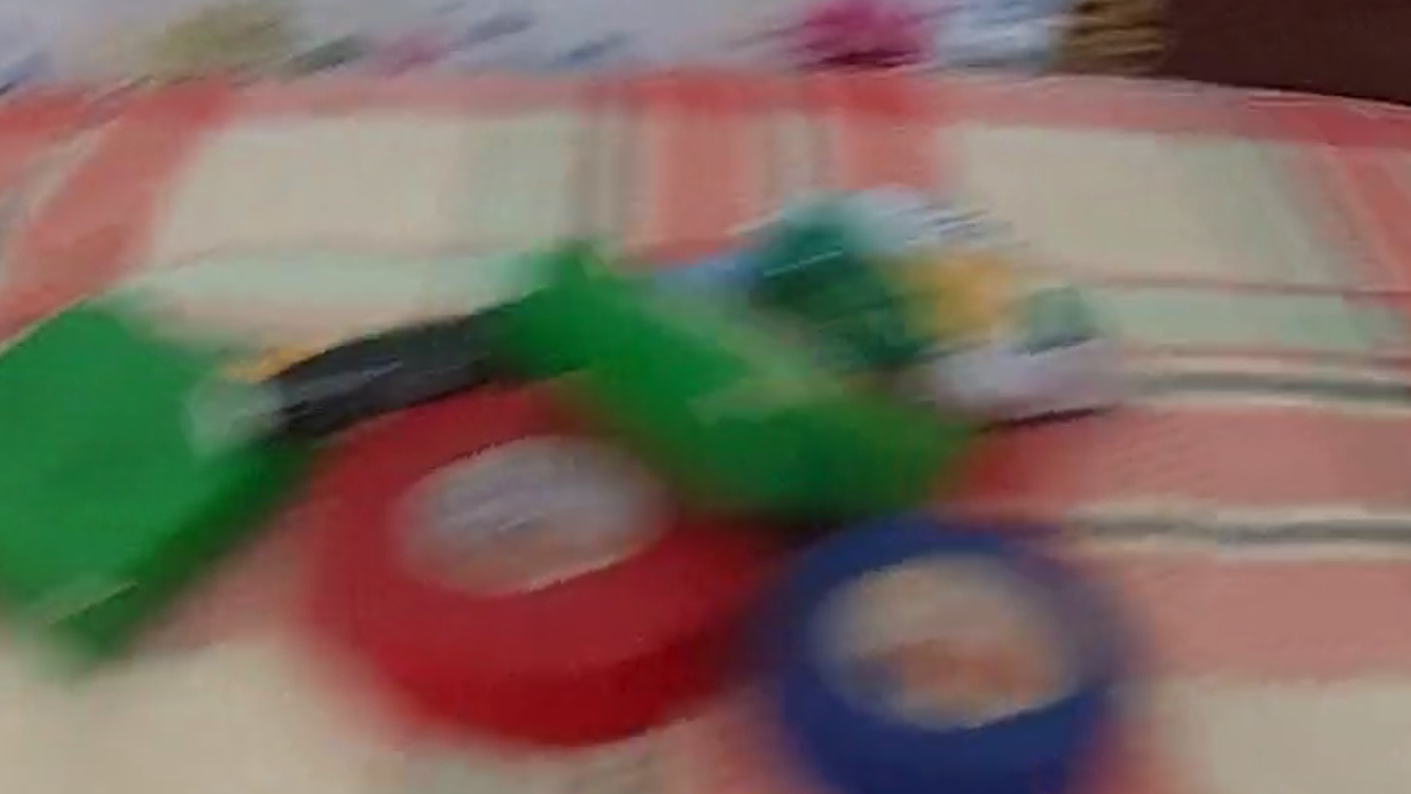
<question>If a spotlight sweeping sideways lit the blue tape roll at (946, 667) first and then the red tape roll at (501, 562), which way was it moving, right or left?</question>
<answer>left</answer>
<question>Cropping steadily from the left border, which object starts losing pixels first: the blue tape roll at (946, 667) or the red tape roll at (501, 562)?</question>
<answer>the red tape roll</answer>
